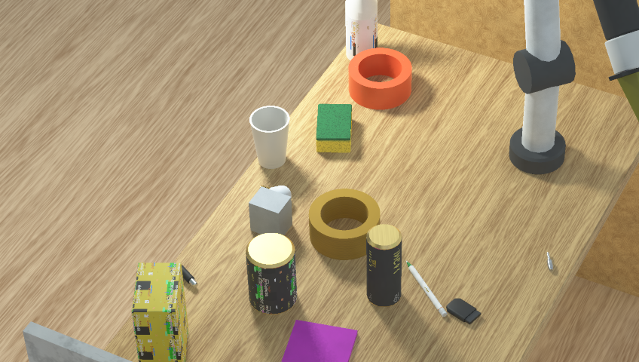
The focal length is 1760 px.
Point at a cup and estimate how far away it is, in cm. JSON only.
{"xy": [270, 135], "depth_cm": 286.1}
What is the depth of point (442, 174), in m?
2.905
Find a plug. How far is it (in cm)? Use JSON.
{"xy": [463, 311], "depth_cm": 267.0}
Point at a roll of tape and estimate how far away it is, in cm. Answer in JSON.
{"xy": [340, 209], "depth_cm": 282.2}
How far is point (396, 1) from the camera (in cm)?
331.9
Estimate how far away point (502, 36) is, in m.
3.248
